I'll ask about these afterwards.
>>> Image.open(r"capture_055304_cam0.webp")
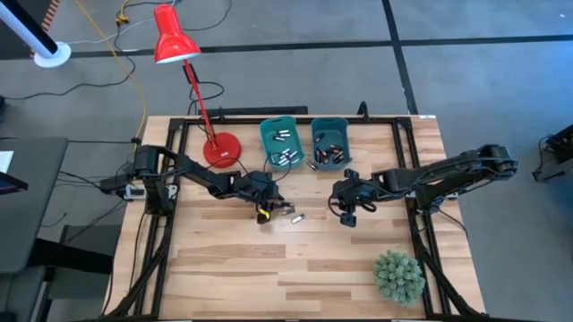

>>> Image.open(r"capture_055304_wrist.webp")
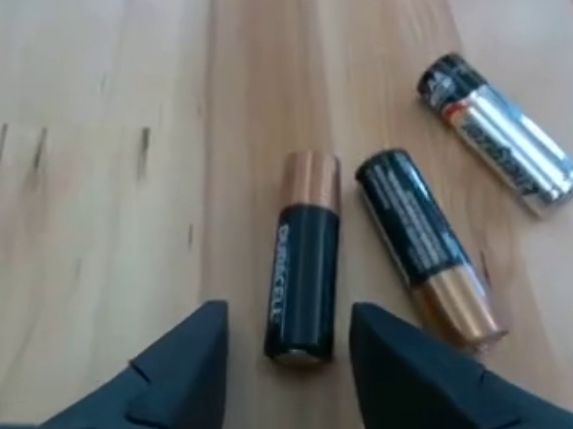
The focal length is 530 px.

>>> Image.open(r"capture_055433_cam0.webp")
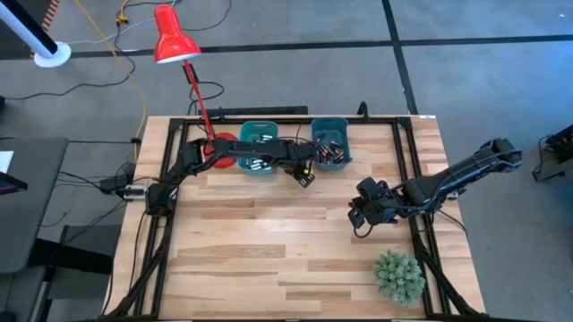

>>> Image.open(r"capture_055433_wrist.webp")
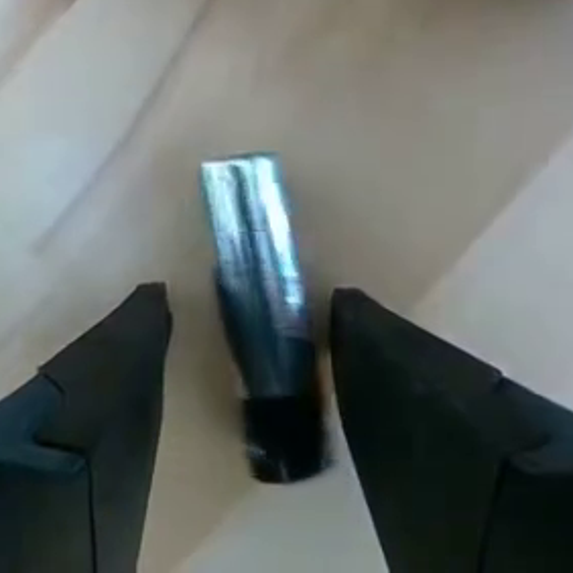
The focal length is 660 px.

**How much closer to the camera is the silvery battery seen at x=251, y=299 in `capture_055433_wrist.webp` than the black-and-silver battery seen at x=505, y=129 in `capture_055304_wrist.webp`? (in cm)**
3

